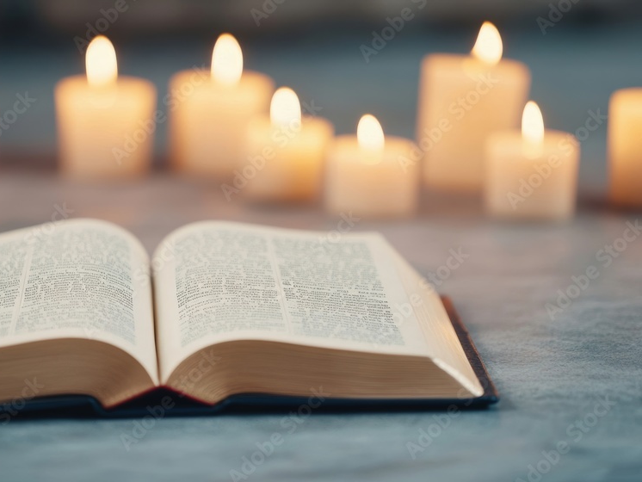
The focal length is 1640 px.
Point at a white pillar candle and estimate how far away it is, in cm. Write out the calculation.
Location: (466, 110)
Edge pixels: (436, 188), (496, 31)
Apparent span = √((496 − 436)² + (188 − 31)²) = 168 px
Actual span ≈ 11.5 cm
Distance from the camera = focal length × actual span ÷ apparent span = 1640 × 11.5 ÷ 168 = 112.3 cm
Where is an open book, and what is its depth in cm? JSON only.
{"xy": [157, 322], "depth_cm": 79.5}
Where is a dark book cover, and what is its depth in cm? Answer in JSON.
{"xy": [157, 399], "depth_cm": 76.3}
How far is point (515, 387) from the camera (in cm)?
79.3
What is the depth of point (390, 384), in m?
0.758
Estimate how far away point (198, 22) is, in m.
1.516
